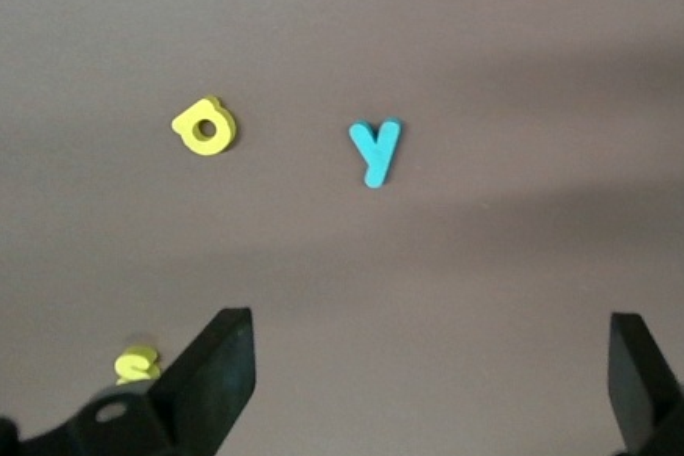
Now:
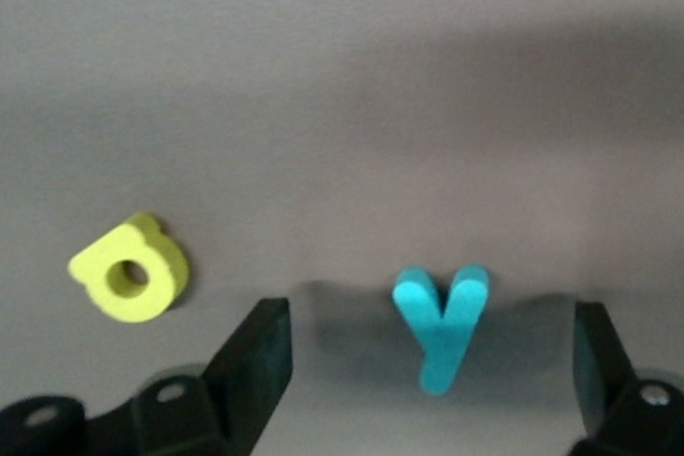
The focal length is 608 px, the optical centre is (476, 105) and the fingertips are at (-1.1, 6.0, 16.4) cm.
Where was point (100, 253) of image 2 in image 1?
[189, 115]
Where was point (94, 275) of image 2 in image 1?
[186, 128]
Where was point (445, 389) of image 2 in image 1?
[379, 184]
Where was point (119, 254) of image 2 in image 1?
[200, 116]
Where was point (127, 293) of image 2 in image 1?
[203, 138]
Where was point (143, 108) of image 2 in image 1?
[211, 37]
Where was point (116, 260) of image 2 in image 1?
[198, 119]
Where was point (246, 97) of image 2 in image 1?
[268, 30]
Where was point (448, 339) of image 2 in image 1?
[379, 157]
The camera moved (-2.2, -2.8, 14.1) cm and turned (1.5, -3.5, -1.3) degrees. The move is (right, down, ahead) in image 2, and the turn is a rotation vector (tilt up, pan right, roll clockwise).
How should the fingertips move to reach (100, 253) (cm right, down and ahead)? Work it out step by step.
Same point in image 1: (189, 115)
Lens distortion: small
Corrected for the turn = (189, 115) rotated by (-1.5, 3.5, 1.3) degrees = (233, 125)
Parallax in x = 233 - 100 = 133 px
Pixels from centre = 233 - 476 = -243 px
Depth = (focal length * move right - pixels from centre * move ahead) / parallax = (608 * (-2.2) - (-243) * 14.1) / 133 = (-1337.6 - (-3426.3)) / 133 = 2088.7 / 133 = 15.7 cm
Right of the camera = (x - centre x) * depth / focal length = (100 - 476) * 15.7 / 608 = -9.7 cm
Down from the camera = (y - centre y) * depth / focal length = (253 - 105) * 15.7 / 608 = 3.8 cm
From the fingertips = (right, down, depth) - fingertips = (-9.7, 3.8, 15.7) - (-1.1, 6.0, 16.4) = (-8.6, -2.2, -0.7) cm
If I closed now, would that point be between the fingertips? no
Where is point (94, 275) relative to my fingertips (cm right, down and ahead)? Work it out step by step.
Same point in image 1: (186, 128)
Lens distortion: small
Corrected for the turn = (186, 128) rotated by (-1.5, 3.5, 1.3) degrees = (229, 137)
Parallax in y = 137 - 275 = -138 px
Pixels from centre = 137 - 105 = 32 px
Depth = (focal length * move down - pixels from centre * move ahead) / parallax = (608 * (-2.8) - 32 * 14.1) / (-138) = (-1702.4 - 451.2) / (-138) = -2153.6 / (-138) = 15.6 cm
Right of the camera = (x - centre x) * depth / focal length = (94 - 476) * 15.6 / 608 = -9.8 cm
Down from the camera = (y - centre y) * depth / focal length = (275 - 105) * 15.6 / 608 = 4.4 cm
From the fingertips = (right, down, depth) - fingertips = (-9.8, 4.4, 15.6) - (-1.1, 6.0, 16.4) = (-8.7, -1.6, -0.8) cm
If I closed now, would that point be between the fingertips? no
